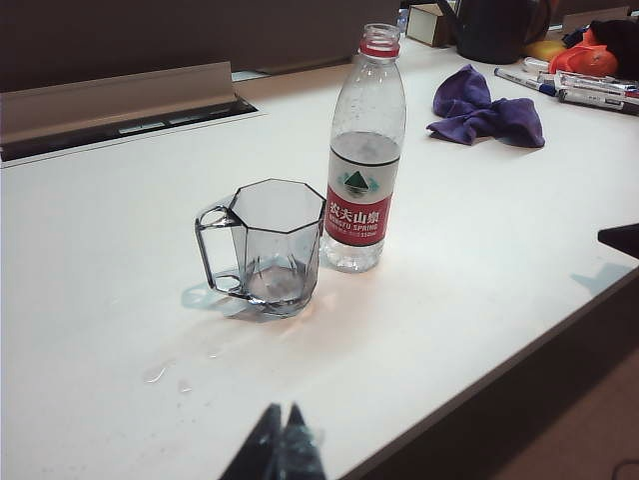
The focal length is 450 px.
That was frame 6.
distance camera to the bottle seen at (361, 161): 38.4 centimeters.
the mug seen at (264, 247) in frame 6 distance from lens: 35.4 centimeters.
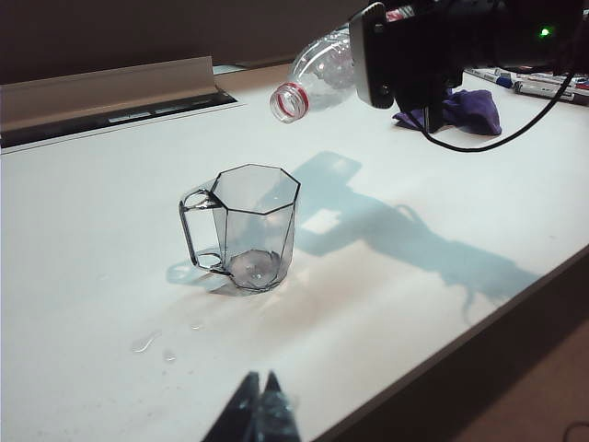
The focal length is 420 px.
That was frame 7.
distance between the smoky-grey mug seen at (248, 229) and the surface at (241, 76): 60.0 centimeters.
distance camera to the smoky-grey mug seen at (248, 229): 35.5 centimeters.
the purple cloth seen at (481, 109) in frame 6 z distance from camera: 76.8 centimeters.
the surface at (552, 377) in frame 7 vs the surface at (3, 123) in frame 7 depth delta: 49.7 centimeters.
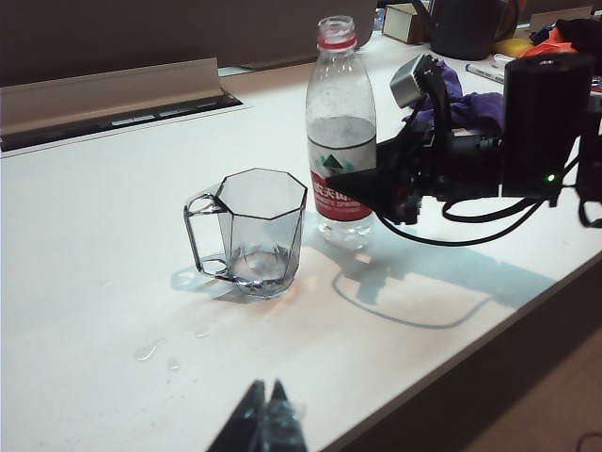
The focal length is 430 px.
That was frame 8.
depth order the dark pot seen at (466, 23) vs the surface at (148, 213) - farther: The dark pot seen at (466, 23).
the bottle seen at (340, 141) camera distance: 37.9 centimeters.
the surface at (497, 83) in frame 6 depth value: 95.7 centimeters.
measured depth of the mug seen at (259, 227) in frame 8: 34.8 centimeters.
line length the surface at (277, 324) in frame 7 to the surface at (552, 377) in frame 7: 107.6 centimeters.
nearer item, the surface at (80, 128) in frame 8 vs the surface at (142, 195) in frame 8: The surface at (142, 195) in frame 8.
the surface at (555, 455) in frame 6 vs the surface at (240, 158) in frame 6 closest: The surface at (240, 158) in frame 6.
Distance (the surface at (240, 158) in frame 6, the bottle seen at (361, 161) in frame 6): 29.8 centimeters.
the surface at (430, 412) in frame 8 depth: 105.2 centimeters.
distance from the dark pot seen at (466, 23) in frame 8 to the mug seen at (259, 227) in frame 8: 91.0 centimeters.
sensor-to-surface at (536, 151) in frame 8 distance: 33.2 centimeters.
